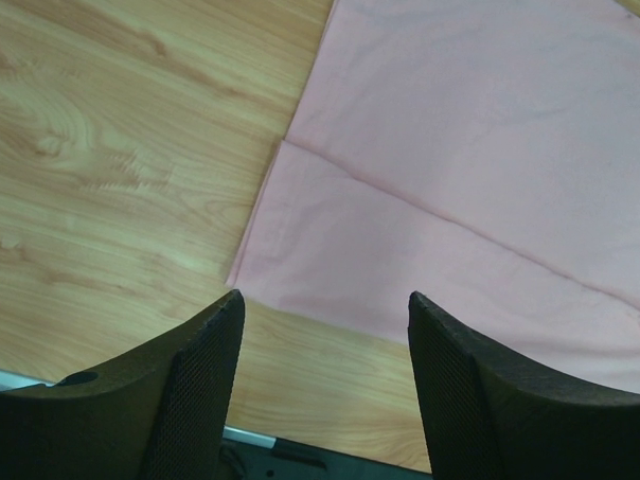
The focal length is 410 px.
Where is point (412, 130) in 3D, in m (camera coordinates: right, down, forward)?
(0.074, -0.087, 0.328)

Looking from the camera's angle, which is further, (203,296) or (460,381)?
(203,296)

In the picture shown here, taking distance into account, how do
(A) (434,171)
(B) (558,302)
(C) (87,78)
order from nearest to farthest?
1. (C) (87,78)
2. (A) (434,171)
3. (B) (558,302)

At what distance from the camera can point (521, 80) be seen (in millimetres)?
336

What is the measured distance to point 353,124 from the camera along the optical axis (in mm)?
319

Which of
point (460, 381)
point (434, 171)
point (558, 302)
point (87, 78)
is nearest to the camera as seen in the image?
point (460, 381)

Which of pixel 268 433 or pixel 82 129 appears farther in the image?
pixel 268 433

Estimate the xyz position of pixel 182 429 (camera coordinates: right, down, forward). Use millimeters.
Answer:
(-29, 40, 87)

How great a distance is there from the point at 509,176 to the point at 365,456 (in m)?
0.274

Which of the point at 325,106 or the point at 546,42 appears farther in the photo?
the point at 546,42

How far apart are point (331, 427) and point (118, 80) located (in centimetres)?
31.8

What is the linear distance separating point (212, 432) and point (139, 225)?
229 mm

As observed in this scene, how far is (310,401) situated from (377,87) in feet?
0.853

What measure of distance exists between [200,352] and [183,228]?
0.741 ft

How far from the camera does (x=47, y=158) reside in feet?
0.946

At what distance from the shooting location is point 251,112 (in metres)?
0.306

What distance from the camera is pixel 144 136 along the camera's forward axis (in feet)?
0.973

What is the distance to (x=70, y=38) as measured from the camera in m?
0.281

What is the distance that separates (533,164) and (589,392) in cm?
33.1

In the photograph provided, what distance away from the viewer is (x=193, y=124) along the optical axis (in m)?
0.301

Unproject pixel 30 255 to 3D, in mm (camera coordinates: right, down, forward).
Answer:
(-206, 11, 295)

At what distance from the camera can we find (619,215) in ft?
1.211

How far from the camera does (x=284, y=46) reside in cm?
30.3
